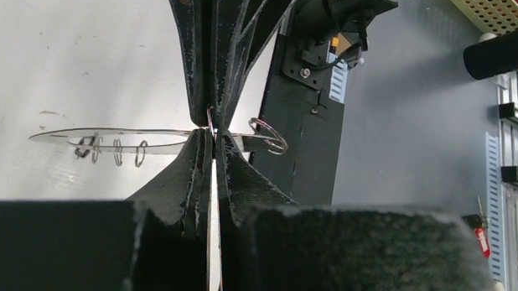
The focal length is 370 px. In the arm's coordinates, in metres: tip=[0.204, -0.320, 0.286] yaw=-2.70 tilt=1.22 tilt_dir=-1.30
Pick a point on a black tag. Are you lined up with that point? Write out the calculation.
Black tag: at (83, 149)
Where the gripper would land if lowered vertically: (112, 179)
Offset right in the image ≈ -0.032 m
Offset up in the image ≈ 0.028 m
Image right, in the arm's axes = (cos(yaw), sin(yaw)) = (cos(-2.70), sin(-2.70)) = (-0.904, -0.427)
Image up, in the arm's axes = (-sin(yaw), cos(yaw)) = (0.427, -0.904)
Move = offset right × image right + offset up × image up = -0.032 × (-0.904, -0.427) + 0.028 × (0.427, -0.904) = (0.041, -0.012) m
New position = tip + move = (0.204, -0.320) + (0.041, -0.012) = (0.245, -0.332) m
Distance to move = √(0.041² + (-0.012)²) = 0.043 m
Lined up (within 0.02 m)? 0.043 ≥ 0.02, so no
